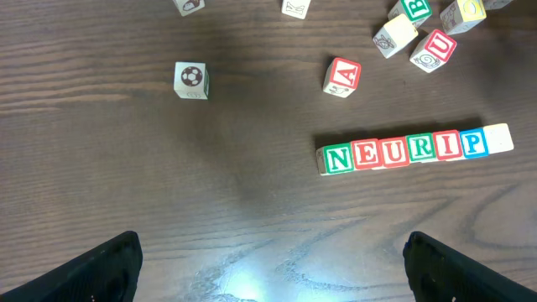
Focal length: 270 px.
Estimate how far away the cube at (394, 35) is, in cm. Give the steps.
Physical size ≈ 3.3 cm
Edge pixels: (385, 23), (404, 47)
Size in the image = √((404 − 385)² + (47 − 23)²) = 31 px
Depth = focal length × physical size ÷ size in the image = 270 × 3.3 ÷ 31 = 28.7 cm
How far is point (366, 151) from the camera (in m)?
0.277
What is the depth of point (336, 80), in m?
0.284
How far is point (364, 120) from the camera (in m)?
0.314
